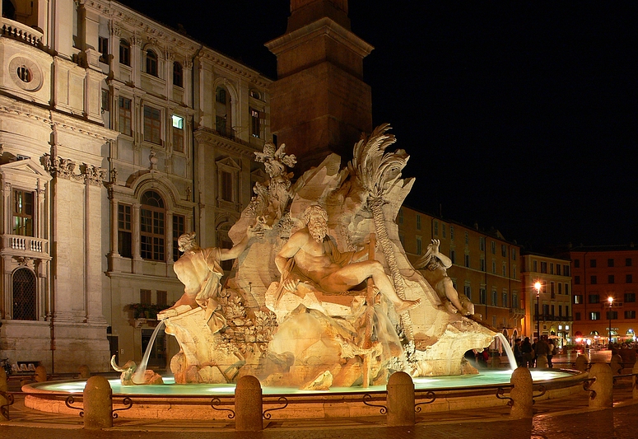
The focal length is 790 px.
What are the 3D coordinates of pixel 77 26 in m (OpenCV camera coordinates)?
(-11.20, -8.95, 36.88)

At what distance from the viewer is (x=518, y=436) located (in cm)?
868

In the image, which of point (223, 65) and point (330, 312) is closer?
point (330, 312)

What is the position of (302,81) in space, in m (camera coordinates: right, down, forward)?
(-0.34, -2.84, 16.31)

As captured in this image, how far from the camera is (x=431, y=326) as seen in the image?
15.0 metres

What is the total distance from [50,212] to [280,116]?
67.4ft

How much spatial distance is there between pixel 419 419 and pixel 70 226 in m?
27.5

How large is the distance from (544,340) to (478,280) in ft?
116

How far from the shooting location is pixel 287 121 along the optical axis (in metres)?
16.4

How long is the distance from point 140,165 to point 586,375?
28832mm

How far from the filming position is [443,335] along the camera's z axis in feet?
49.2

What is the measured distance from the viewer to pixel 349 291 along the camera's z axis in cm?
1279

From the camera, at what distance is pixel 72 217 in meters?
34.8

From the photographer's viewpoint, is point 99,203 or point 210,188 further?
point 210,188

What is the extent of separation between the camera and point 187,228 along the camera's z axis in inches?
1626

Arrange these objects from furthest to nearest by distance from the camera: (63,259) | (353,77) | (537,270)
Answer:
(537,270) > (63,259) > (353,77)

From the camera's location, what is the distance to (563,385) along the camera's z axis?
12.8m

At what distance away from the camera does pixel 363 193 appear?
14.6m

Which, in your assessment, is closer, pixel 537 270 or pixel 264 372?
pixel 264 372

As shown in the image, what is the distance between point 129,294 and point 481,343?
84.4 ft

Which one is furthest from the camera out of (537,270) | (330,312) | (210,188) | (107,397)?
(537,270)

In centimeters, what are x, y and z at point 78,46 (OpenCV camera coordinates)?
(-1108, -797, 3659)

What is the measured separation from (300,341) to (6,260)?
22095 mm
